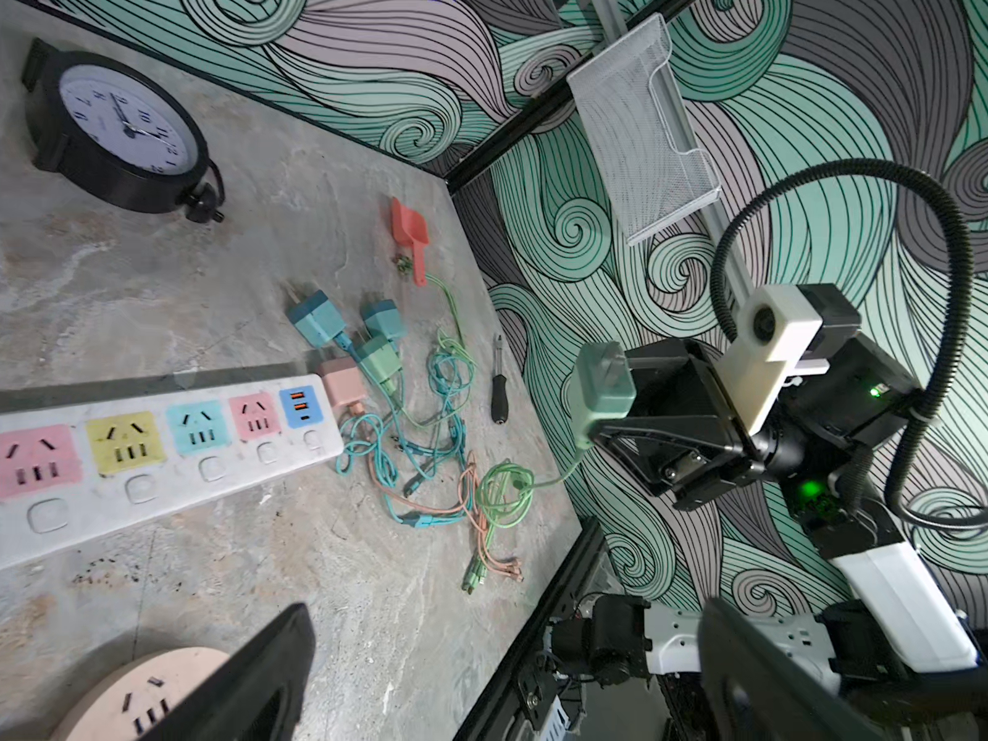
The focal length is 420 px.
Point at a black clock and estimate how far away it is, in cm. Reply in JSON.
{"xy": [115, 134], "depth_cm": 32.9}
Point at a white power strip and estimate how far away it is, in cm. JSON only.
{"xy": [41, 480], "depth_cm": 23.3}
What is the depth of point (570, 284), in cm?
82.8
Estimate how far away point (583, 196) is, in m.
0.788
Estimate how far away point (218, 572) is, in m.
0.311
